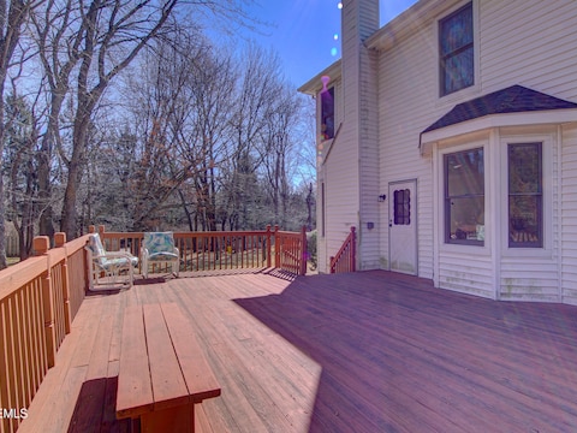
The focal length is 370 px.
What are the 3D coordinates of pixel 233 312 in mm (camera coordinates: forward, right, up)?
(4657, -673, -1192)

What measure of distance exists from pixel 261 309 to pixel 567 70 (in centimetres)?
509

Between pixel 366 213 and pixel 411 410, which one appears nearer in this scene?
pixel 411 410

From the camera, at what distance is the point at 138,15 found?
876 cm

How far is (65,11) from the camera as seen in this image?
23.5 ft

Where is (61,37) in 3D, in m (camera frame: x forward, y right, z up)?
(7.62, -4.47, 3.54)

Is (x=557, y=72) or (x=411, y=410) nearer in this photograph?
(x=411, y=410)

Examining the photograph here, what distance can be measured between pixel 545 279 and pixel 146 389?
16.6 ft

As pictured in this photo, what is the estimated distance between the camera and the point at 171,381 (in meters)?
1.84

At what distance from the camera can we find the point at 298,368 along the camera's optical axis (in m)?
2.91

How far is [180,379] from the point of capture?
186 cm

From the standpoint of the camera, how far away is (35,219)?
1432 centimetres

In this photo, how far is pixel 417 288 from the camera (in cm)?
584

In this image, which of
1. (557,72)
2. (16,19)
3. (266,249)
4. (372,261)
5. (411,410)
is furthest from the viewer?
(266,249)

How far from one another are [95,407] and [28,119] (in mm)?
13434

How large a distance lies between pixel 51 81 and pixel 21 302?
785 cm

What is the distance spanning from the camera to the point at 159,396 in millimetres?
1695

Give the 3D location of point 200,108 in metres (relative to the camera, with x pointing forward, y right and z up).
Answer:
(16.23, -3.78, 4.65)

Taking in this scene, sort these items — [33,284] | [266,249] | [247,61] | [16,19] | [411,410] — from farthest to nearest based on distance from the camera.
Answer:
[247,61], [266,249], [16,19], [33,284], [411,410]

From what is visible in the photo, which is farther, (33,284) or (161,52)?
(161,52)

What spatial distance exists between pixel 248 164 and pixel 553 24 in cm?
1440

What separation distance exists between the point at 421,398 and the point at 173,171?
14.2 m

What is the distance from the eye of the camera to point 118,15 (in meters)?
9.06
